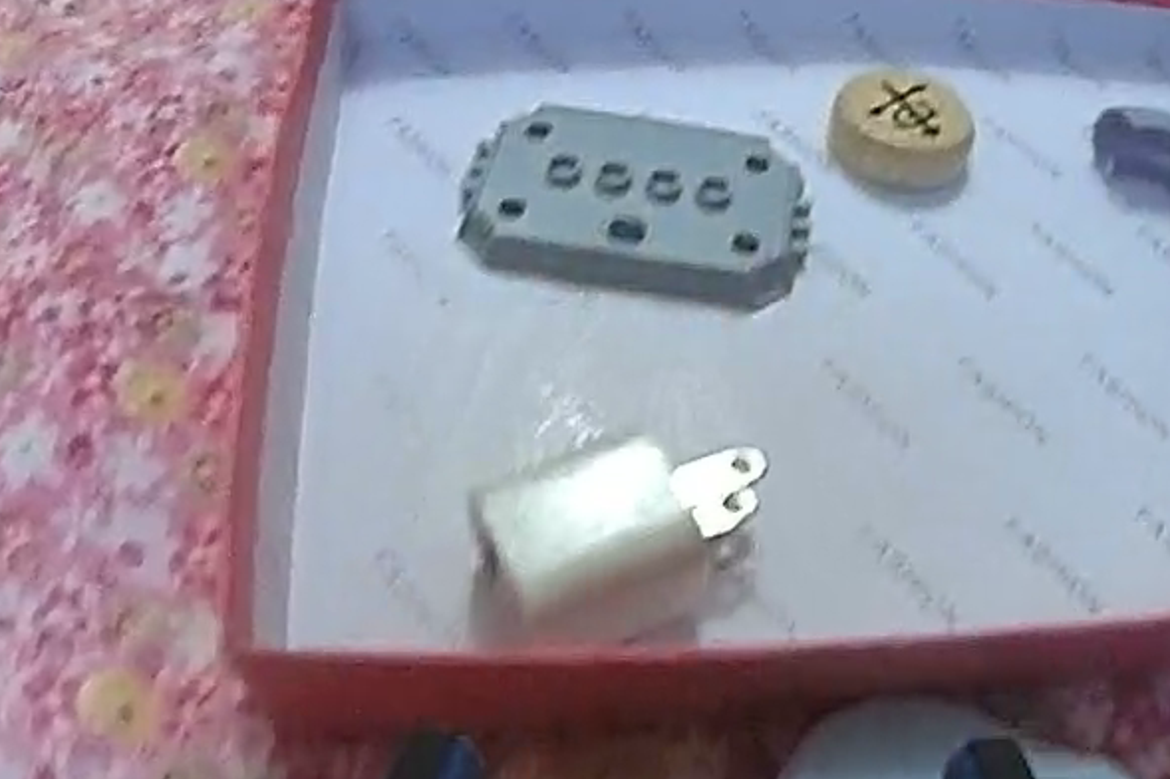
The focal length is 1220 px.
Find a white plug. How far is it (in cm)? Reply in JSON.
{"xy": [606, 557], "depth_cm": 17.1}
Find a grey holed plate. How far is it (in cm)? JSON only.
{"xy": [636, 209], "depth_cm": 23.3}
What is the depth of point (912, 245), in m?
0.24
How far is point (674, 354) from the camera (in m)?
0.22
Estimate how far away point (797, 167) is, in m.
0.25
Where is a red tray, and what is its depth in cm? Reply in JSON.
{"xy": [954, 676], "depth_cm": 17.5}
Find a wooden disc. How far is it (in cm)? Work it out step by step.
Location: (904, 124)
Opposite edges: (830, 121), (975, 145)
Size in the image = √((975 − 830)² + (145 − 121)²) = 147 px
True size ≈ 3.1 cm
Depth = focal length × true size / size in the image = 1220 × 3.1 / 147 = 25.7 cm
